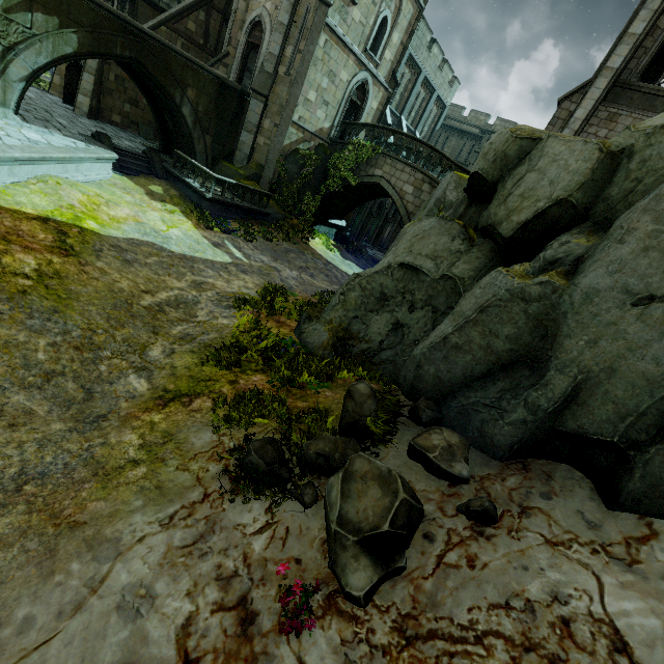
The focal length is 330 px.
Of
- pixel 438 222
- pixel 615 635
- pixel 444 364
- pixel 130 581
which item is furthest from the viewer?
pixel 438 222

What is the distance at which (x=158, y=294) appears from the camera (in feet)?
30.1

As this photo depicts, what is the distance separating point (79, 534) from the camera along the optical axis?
3629 millimetres

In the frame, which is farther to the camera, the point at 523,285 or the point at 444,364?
the point at 444,364

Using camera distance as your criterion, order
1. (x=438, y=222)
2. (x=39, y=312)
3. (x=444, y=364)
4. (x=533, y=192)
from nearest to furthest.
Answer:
1. (x=444, y=364)
2. (x=533, y=192)
3. (x=39, y=312)
4. (x=438, y=222)

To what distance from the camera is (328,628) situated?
117 inches

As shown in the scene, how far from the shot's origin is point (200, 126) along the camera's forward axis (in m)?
17.3

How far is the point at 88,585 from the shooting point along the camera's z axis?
323 cm

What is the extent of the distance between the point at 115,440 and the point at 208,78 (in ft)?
60.4

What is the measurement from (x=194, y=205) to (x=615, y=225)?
52.5ft

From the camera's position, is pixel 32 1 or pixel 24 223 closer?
pixel 24 223

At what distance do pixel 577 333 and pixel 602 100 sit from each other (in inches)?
706

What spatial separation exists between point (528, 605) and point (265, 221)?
18899 millimetres

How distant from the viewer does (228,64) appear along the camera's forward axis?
1986cm

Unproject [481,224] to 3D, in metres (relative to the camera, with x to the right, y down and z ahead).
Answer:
(3.22, -2.31, 7.13)

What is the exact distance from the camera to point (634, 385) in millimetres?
3559

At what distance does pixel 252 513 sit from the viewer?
13.1 ft

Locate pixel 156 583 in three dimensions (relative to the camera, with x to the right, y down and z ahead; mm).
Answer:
(-1745, 2497, 3295)

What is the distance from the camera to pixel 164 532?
375 cm

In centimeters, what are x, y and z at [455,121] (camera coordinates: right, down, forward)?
(1351, -2290, 3619)

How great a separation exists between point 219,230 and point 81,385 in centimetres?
1089

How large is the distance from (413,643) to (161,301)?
890 cm

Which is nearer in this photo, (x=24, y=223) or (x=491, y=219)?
(x=491, y=219)
